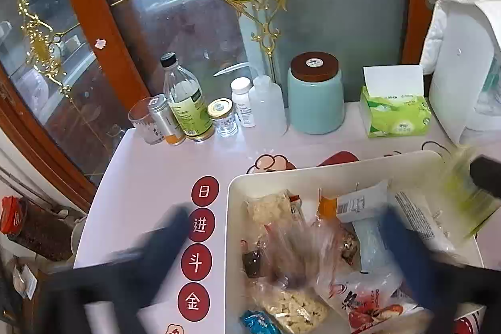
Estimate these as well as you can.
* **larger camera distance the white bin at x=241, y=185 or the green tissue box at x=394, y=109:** The green tissue box
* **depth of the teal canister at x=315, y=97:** 41.7 cm
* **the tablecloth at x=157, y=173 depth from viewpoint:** 47.1 cm
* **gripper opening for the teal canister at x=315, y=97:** 10.0 cm
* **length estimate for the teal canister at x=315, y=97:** 16.0 cm
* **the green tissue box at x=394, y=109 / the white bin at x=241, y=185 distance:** 30.3 cm
